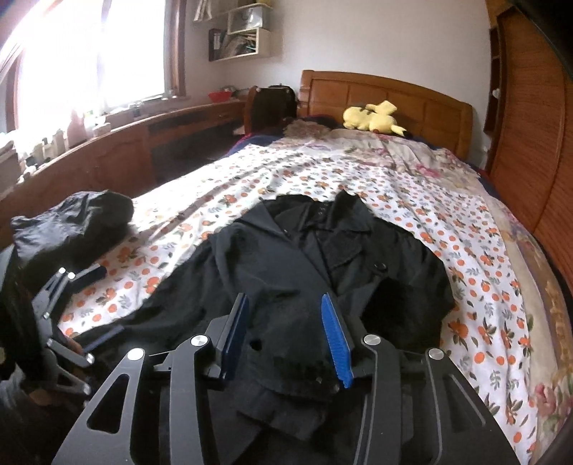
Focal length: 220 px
Input: Depth reading at the desk at (118, 146)?
Output: The z-distance from the camera to the desk at (118, 146) is 83.6 centimeters.
Input: Checking: how far is point (173, 185) from point (331, 68)?
Output: Point (173, 185) and point (331, 68) sit about 165.6 centimeters from each other.
Input: Point (208, 107) and point (173, 185): which of them is farther from the lens?
Output: Comparing point (208, 107) with point (173, 185), the object at greater depth is point (208, 107).
Input: I'd like to know the distance between point (216, 60) and the desk at (118, 146).
Output: From point (216, 60) to the desk at (118, 146) it is 141.9 centimeters.
Input: Estimate how far from the lens point (399, 202) is.
Output: The camera is separated from point (399, 202) by 61.7 centimeters.
Input: camera to point (331, 68) distance pls
Output: Seen from the camera, point (331, 68) lies at a depth of 141.0 centimeters.
